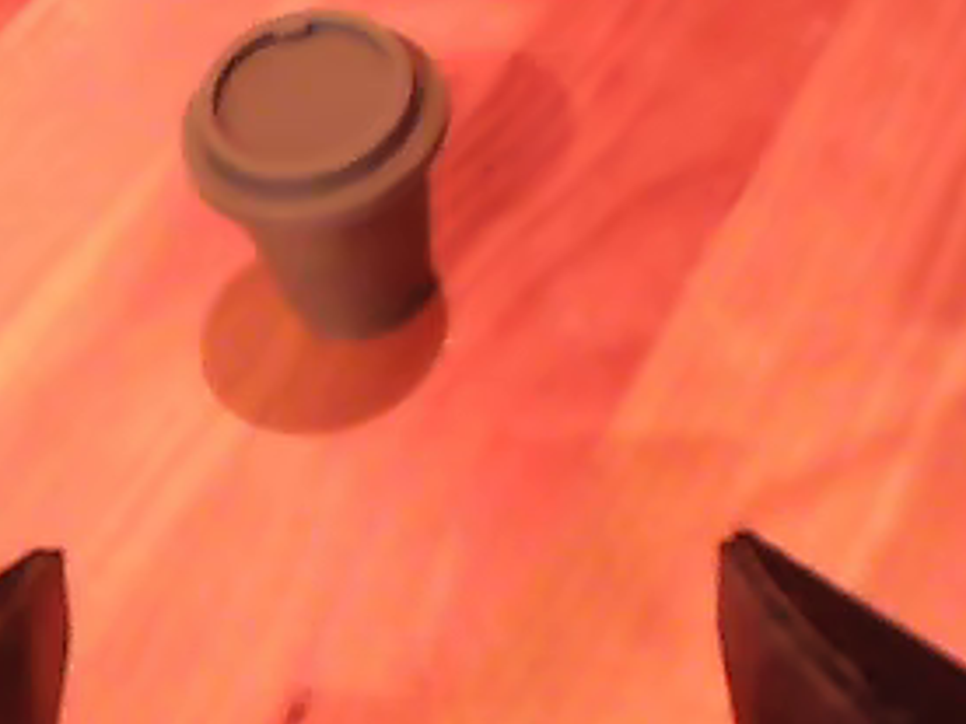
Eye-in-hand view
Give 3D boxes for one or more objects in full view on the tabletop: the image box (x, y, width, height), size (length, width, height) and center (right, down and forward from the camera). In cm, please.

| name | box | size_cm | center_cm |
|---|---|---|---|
| small brown cup | [186, 10, 262, 329] | [3.3, 3.2, 4.2] | [-2.1, -2.2, 22.0] |

